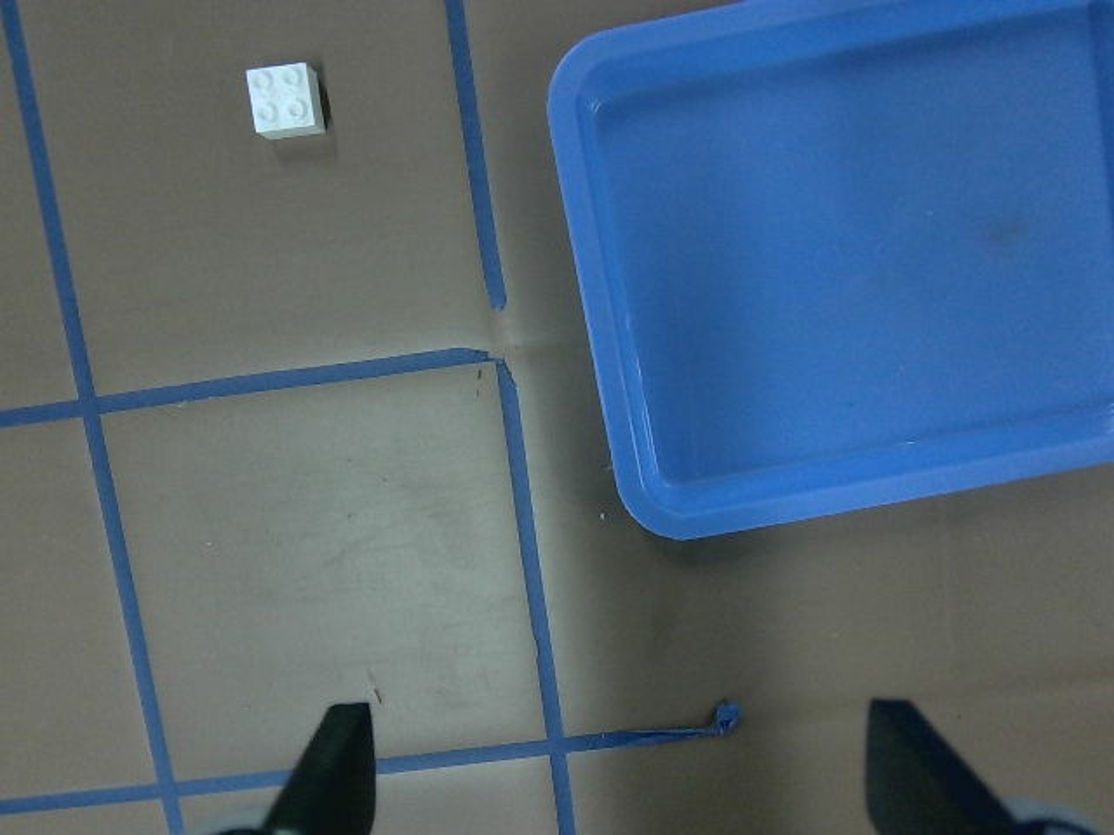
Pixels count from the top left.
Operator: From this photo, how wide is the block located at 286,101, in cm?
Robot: about 4 centimeters
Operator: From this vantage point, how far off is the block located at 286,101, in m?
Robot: about 0.42 meters
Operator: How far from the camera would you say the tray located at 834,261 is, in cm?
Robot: about 45 centimeters
